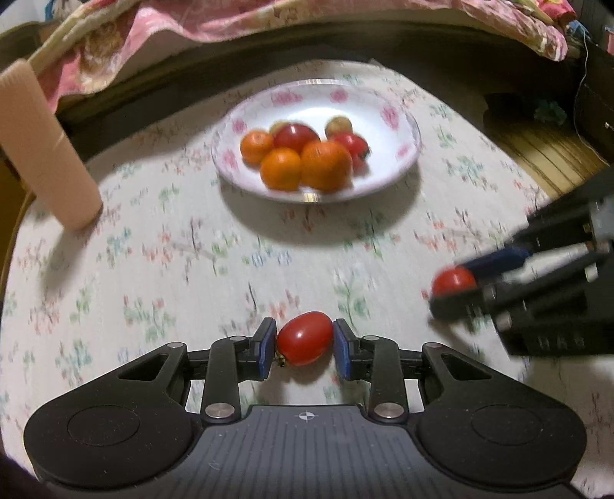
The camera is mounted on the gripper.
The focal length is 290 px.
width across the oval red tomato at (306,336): 3 centimetres.
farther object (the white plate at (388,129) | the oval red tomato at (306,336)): The white plate.
